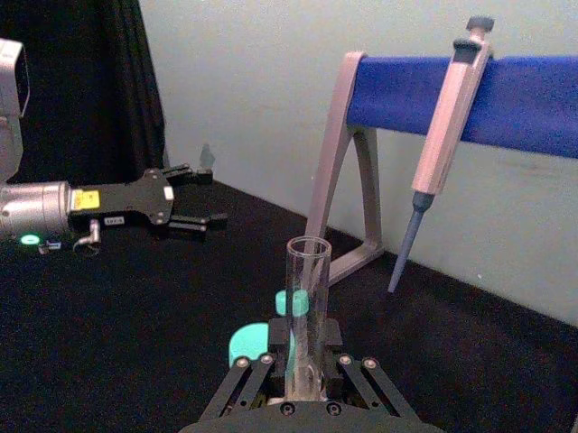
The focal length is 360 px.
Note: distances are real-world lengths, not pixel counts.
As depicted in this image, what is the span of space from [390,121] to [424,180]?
0.08 m

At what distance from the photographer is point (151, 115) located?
0.93 metres

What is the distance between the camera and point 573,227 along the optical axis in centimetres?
36.0

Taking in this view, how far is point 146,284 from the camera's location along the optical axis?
0.46m

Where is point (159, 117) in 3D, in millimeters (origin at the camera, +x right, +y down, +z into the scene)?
(-340, -264, 944)

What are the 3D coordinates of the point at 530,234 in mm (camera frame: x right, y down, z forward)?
(270, 19, 391)

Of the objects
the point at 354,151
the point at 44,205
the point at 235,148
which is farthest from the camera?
the point at 235,148

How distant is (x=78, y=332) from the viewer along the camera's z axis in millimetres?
379

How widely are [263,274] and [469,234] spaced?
0.27 metres

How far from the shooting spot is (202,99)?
31.17 inches

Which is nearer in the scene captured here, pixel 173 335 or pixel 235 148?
pixel 173 335

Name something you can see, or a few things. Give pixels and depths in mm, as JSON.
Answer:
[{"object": "upright test tube", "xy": [307, 306], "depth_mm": 135}]

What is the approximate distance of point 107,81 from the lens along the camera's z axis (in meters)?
0.90

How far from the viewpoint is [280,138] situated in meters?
0.65

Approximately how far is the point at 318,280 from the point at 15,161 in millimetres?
292

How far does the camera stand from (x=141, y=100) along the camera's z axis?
2.980 feet

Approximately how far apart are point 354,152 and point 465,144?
0.17m

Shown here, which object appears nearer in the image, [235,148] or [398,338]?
[398,338]
